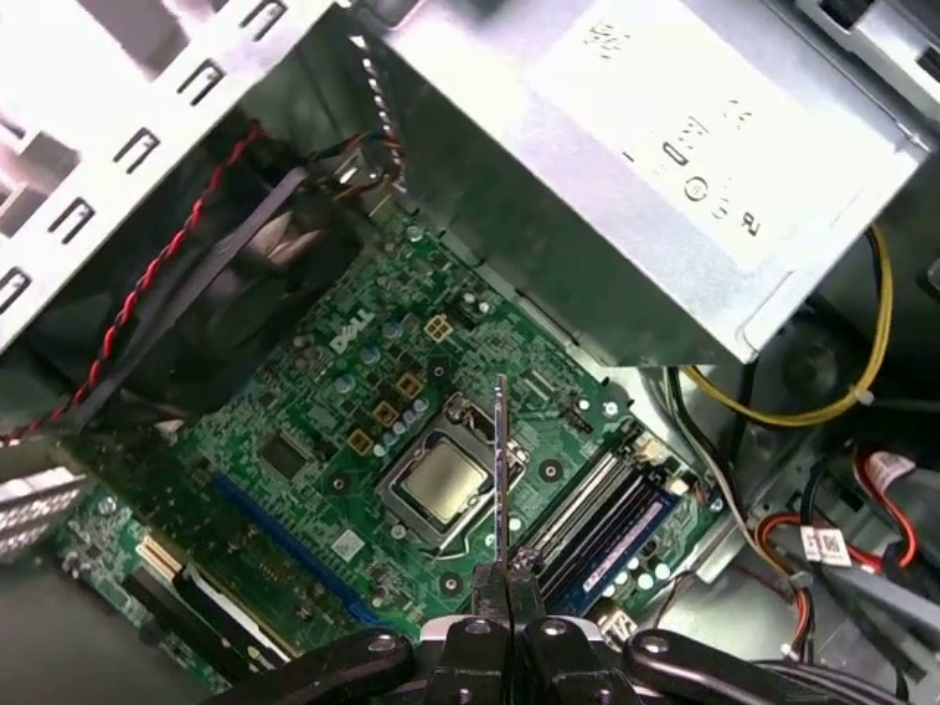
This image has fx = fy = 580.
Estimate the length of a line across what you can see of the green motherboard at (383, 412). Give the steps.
Real size ≈ 17.9 cm
Opposite edges: (212, 580), (503, 296)
Size in the image = √((503 − 212)² + (580 − 296)²) = 407 px
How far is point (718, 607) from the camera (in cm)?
30.7
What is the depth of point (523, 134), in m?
0.153
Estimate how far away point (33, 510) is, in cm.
24.6
